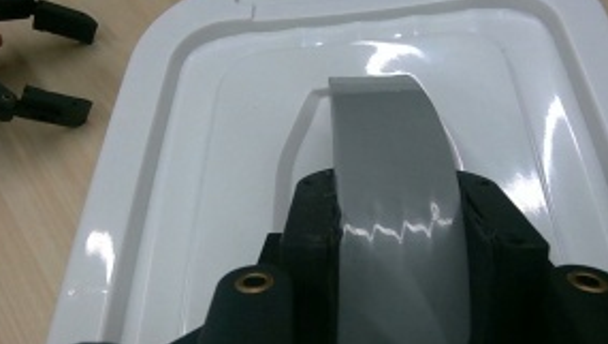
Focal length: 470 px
Which is the closer of the two, the spot at pixel (387,33) or the spot at pixel (504,319)?
(A) the spot at pixel (387,33)
(B) the spot at pixel (504,319)
Answer: B
Which is the closer of the two, the spot at pixel (16,56) or the spot at pixel (30,327)?
(A) the spot at pixel (16,56)
(B) the spot at pixel (30,327)
Answer: B
Which is the closer of the two, the spot at pixel (385,159) or the spot at pixel (551,308)?
(A) the spot at pixel (385,159)
(B) the spot at pixel (551,308)
Answer: B
Using depth, how far is the spot at pixel (30,327) from the spot at pixel (504,319)?
(A) 459 millimetres
(B) 172 millimetres
(C) 105 millimetres
(D) 281 millimetres
Answer: D
Checking: how far is the spot at pixel (33,82) from my camera right now?
(A) 171 millimetres
(B) 374 millimetres
Answer: B
